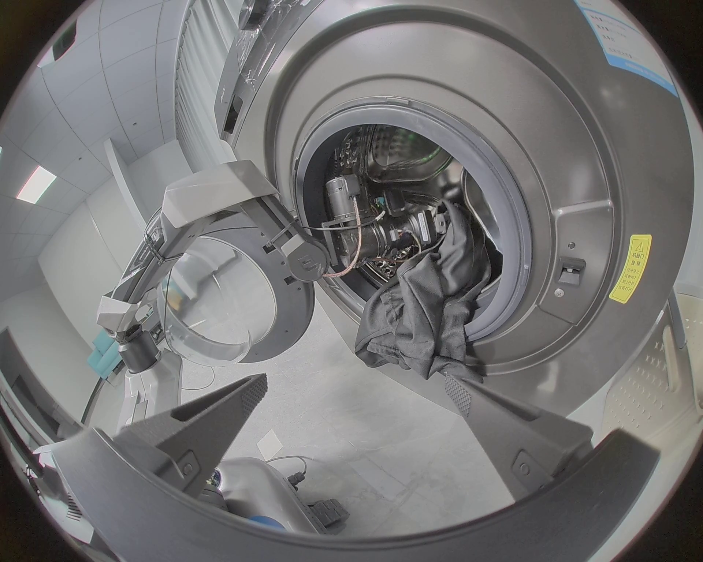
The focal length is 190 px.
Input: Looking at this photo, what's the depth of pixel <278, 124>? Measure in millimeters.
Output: Around 194 millimeters.
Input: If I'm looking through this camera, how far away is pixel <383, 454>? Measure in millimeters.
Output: Around 378 millimeters.
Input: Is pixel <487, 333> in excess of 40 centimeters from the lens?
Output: No.
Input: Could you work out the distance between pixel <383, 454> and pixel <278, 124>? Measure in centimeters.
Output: Around 69.7 centimeters.
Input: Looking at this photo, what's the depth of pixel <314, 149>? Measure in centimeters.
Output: Around 18.8 centimeters.
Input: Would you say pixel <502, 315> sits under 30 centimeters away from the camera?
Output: Yes.
